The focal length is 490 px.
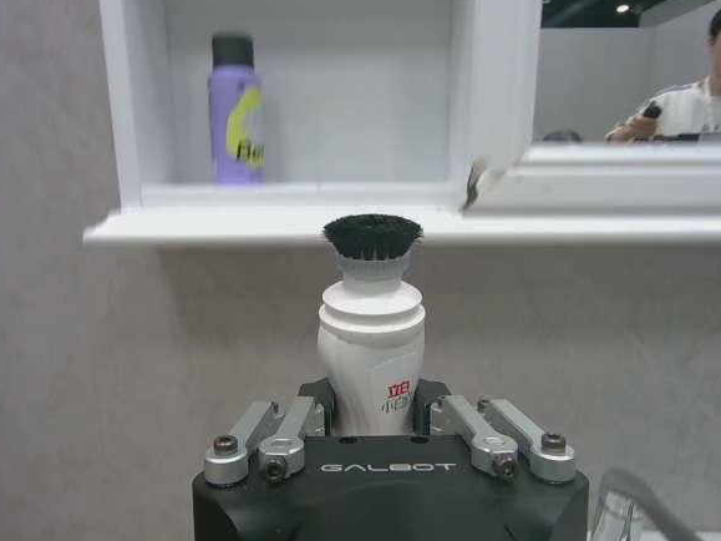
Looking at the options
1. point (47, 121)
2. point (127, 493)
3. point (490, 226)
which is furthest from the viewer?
point (127, 493)

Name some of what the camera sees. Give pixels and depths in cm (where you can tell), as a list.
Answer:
- facial cleanser [371,337]
- cabinet [270,225]: 39.4 cm

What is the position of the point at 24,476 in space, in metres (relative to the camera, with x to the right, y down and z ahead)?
(-0.387, 0.238, 0.543)

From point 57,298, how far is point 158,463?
21.3 cm

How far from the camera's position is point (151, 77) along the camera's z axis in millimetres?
417

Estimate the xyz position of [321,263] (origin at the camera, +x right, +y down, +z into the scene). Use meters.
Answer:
(-0.040, -0.007, 0.503)

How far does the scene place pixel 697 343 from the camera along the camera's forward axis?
535mm

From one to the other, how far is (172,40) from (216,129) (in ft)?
0.36

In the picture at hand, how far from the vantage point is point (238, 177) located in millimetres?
434

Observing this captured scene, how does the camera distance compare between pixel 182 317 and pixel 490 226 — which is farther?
pixel 182 317

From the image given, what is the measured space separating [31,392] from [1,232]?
0.18 m

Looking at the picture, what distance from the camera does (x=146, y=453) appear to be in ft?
1.77

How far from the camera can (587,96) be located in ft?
1.42

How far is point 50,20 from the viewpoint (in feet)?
1.47

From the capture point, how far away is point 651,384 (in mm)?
542

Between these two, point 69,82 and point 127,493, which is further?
point 127,493

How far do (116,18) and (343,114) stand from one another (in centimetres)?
20.3

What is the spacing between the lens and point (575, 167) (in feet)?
1.27
